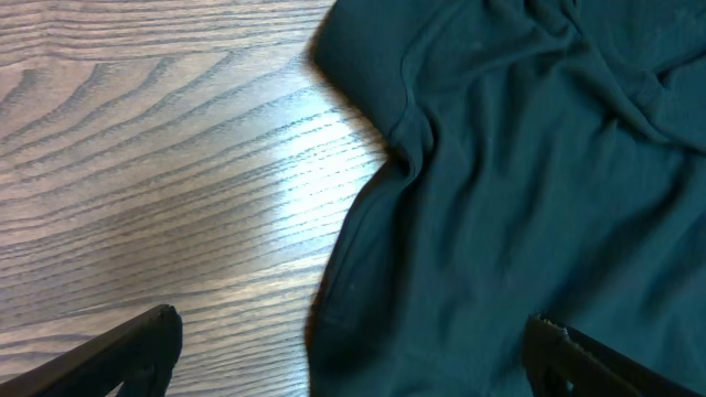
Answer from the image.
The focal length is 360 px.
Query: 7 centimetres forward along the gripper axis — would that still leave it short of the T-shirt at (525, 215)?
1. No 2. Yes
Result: 2.
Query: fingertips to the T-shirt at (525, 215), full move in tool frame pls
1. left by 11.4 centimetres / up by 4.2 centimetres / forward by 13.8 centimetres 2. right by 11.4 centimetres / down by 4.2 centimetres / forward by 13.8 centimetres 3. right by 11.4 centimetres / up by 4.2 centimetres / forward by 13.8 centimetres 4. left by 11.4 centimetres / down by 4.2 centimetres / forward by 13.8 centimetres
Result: 2.
